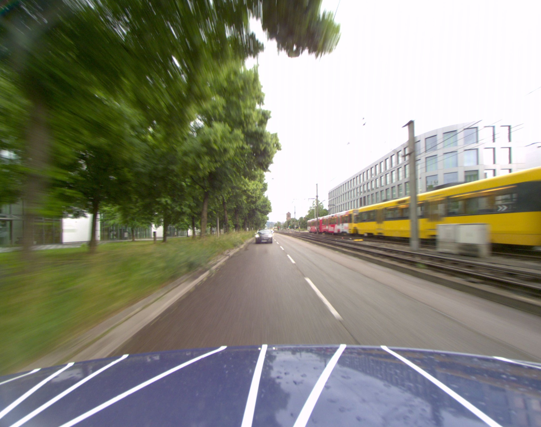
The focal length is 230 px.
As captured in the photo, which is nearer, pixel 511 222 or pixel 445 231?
pixel 511 222

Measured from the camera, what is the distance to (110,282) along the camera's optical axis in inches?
172

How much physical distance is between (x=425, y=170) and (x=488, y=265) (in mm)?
41919

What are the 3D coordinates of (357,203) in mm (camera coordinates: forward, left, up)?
(73227, -26854, 2993)

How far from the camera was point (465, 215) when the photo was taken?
39.7 ft

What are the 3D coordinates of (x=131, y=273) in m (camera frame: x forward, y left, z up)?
(4.77, 2.96, -1.28)

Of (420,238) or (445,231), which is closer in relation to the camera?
(445,231)

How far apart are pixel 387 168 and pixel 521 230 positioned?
51012mm

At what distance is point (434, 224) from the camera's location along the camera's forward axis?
46.9ft

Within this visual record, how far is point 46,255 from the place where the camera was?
587 inches

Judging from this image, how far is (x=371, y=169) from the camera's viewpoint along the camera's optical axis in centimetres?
6419

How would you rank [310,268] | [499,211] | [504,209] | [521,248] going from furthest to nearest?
1. [504,209]
2. [499,211]
3. [521,248]
4. [310,268]

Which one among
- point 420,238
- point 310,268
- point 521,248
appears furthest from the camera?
point 420,238

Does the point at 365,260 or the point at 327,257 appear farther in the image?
the point at 327,257

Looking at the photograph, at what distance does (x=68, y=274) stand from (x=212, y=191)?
9.14m

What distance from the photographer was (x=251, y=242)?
2563cm

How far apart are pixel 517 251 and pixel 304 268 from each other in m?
8.89

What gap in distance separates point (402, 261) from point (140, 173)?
492 inches

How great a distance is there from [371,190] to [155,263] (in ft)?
213

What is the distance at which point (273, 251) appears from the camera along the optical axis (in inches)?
631

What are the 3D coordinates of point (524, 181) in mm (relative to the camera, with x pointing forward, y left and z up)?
(9407, -9870, 1228)

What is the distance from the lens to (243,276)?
7.86 m

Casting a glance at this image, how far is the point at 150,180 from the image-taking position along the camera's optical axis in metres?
13.0
